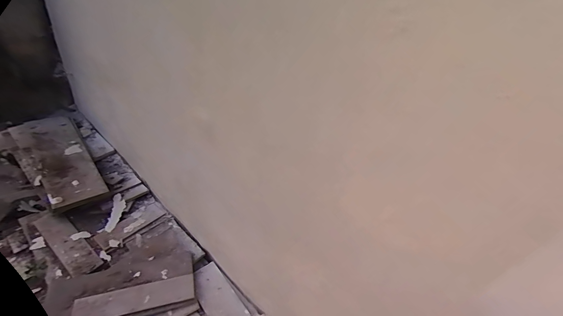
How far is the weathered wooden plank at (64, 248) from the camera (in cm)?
88.6
